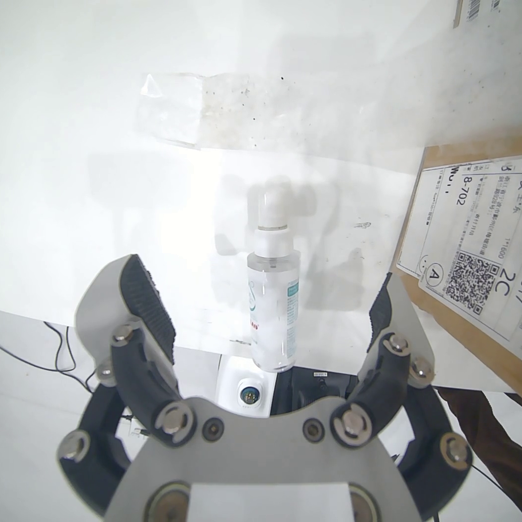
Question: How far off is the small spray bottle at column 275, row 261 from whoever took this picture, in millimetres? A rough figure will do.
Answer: 168 mm

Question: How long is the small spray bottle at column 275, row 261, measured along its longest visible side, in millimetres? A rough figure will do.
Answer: 146 mm

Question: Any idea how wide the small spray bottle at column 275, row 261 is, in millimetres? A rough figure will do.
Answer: 36 mm

